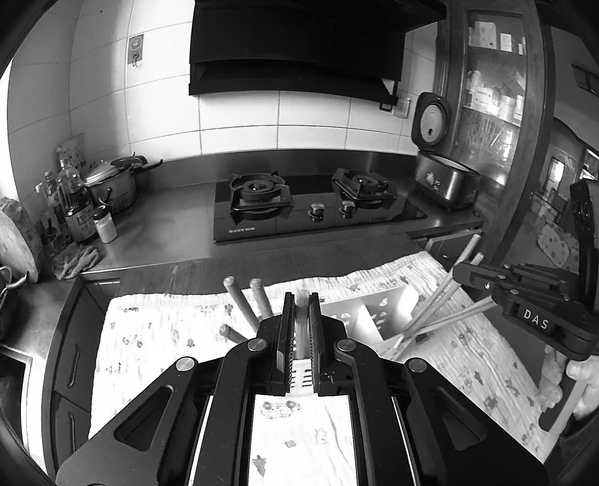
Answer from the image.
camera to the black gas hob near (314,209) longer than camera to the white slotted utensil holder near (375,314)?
Yes.

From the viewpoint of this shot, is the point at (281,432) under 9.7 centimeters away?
No.

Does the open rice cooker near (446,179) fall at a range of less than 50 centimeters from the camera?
No.

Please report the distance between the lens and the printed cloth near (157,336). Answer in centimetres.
~32.1 centimeters.

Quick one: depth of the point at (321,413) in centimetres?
~25.1 centimeters.

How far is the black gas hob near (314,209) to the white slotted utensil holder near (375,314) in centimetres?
~46.6 centimeters.

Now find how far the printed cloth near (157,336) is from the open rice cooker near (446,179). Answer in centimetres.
~107.3 centimeters.

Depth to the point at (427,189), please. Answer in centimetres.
~90.0 centimeters.

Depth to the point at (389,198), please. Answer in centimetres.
~86.9 centimeters.

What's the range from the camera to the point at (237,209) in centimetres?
~70.3 centimeters.

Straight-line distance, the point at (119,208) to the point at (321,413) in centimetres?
~89.2 centimeters.

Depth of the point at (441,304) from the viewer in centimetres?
~22.1 centimeters.

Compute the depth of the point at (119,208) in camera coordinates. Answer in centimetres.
~65.8 centimeters.

